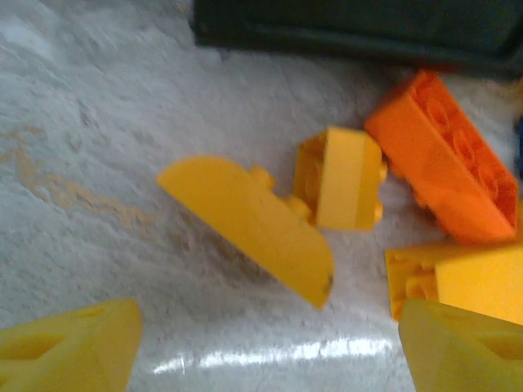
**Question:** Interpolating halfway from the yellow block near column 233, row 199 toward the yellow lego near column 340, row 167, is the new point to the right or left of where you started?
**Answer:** Right

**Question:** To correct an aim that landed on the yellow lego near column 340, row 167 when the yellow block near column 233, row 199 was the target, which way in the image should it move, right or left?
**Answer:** Left

